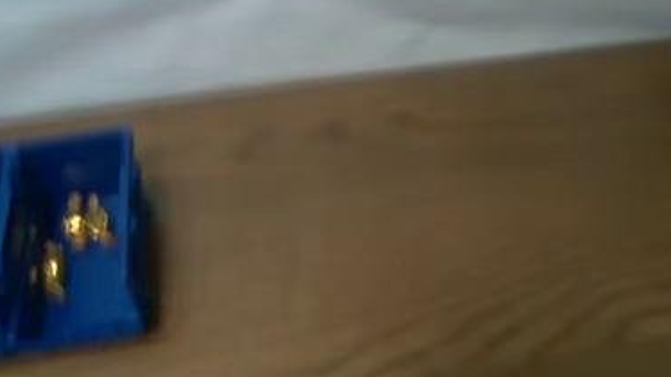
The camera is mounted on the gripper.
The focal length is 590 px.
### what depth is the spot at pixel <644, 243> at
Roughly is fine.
The spot at pixel <644, 243> is at a depth of 52 cm.

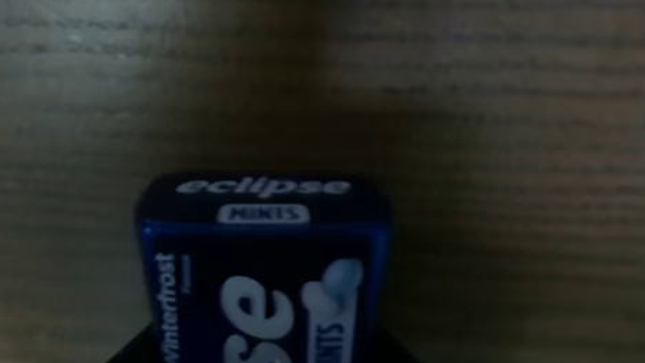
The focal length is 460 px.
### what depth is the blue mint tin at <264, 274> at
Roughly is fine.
The blue mint tin at <264, 274> is at a depth of 7 cm.

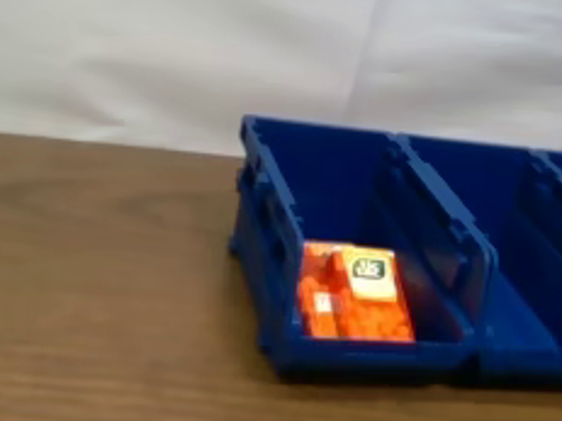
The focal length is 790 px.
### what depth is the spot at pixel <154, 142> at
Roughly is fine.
The spot at pixel <154, 142> is at a depth of 61 cm.

